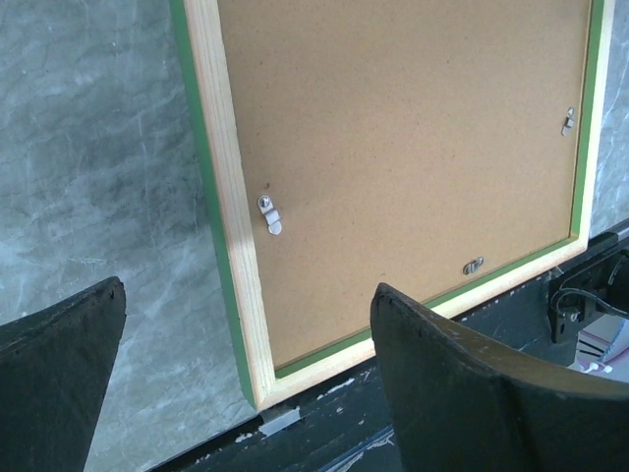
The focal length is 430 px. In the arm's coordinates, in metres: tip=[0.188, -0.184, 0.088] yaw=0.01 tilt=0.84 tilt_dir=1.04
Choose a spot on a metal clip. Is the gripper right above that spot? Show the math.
Metal clip: at (264, 202)
Spot straight below the gripper: (177, 245)
Offset right in the picture ~ 0.047 m
Offset up in the picture ~ 0.021 m
Picture right, in the arm's axes = (cos(yaw), sin(yaw)) = (cos(0.01), sin(0.01)) = (1.000, 0.010)
Picture up, in the arm's axes = (-sin(yaw), cos(yaw)) = (-0.010, 1.000)
Move = offset right * picture right + offset up * picture up = 0.047 * (1.000, 0.010) + 0.021 * (-0.010, 1.000) = (0.047, 0.021) m
Target = tip + move = (0.188, -0.184) + (0.047, 0.021) = (0.235, -0.163) m
Distance to move = sqrt(0.047**2 + 0.021**2) = 0.051 m
Lined up (within 0.02 m)? 0.051 >= 0.02, so no
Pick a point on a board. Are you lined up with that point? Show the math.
Board: at (380, 107)
Spot straight below the gripper: (177, 245)
Offset right in the picture ~ 0.126 m
Offset up in the picture ~ 0.074 m
Picture right, in the arm's axes = (cos(yaw), sin(yaw)) = (cos(0.01), sin(0.01)) = (1.000, 0.010)
Picture up, in the arm's axes = (-sin(yaw), cos(yaw)) = (-0.010, 1.000)
Move = offset right * picture right + offset up * picture up = 0.126 * (1.000, 0.010) + 0.074 * (-0.010, 1.000) = (0.125, 0.075) m
Target = tip + move = (0.188, -0.184) + (0.125, 0.075) = (0.313, -0.109) m
Distance to move = sqrt(0.125**2 + 0.075**2) = 0.146 m
Lined up (within 0.02 m)? 0.146 >= 0.02, so no
